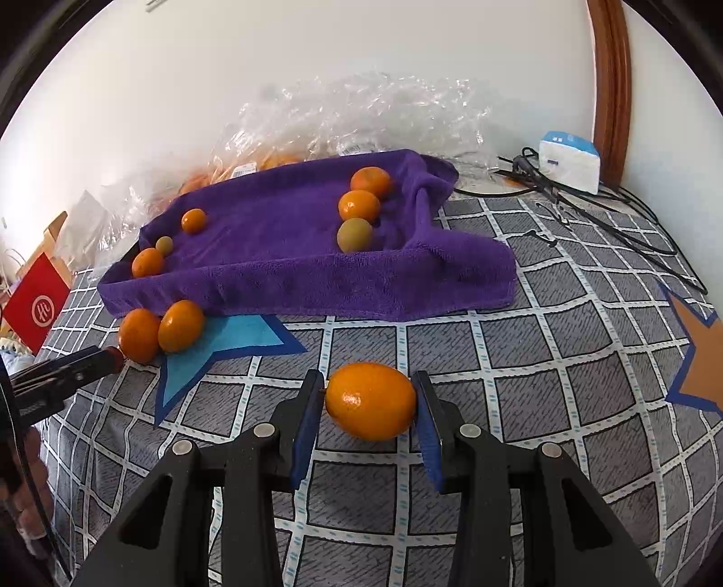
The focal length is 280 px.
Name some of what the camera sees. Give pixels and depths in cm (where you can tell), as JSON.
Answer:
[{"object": "purple towel tray", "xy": [316, 289], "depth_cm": 16.1}, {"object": "red paper bag", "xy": [41, 307]}]

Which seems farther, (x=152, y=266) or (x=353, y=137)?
(x=353, y=137)

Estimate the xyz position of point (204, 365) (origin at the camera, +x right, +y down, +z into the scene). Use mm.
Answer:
(-106, 38, 157)

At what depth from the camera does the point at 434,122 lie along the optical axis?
1.045ft

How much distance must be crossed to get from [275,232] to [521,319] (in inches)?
8.60

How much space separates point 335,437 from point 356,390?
0.037 metres

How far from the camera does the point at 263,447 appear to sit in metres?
0.068

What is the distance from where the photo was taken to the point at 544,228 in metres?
0.195

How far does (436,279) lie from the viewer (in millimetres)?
151

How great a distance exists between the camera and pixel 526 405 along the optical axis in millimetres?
111

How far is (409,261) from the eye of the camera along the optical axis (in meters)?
0.144

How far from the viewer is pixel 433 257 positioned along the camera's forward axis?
0.145 meters

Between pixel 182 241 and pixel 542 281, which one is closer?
pixel 542 281

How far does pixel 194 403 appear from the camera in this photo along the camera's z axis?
0.136m

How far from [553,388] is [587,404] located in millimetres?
22

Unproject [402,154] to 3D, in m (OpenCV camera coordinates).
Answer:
(0.039, -0.173, 0.279)

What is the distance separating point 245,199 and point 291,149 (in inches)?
4.75

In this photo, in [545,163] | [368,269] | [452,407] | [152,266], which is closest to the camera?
[452,407]
